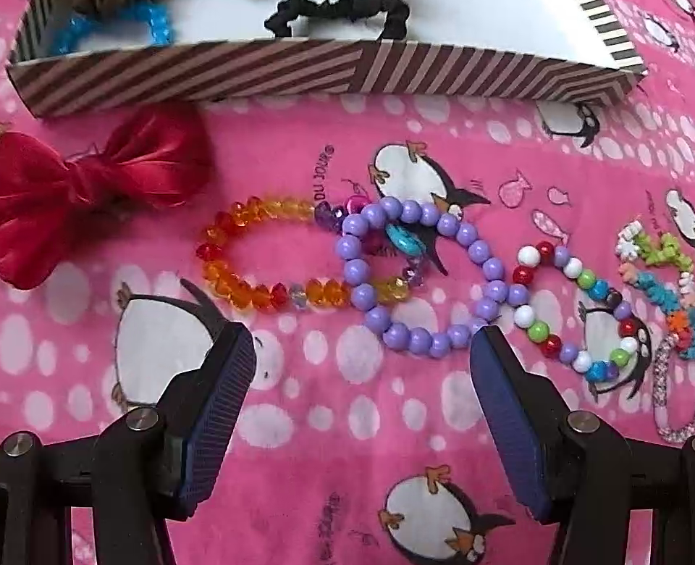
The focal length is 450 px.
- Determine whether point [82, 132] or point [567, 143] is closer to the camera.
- point [82, 132]
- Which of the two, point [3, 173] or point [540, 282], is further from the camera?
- point [540, 282]
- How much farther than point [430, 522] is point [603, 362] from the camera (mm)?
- approximately 27 mm
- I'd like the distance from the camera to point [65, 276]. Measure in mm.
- approximately 143 mm
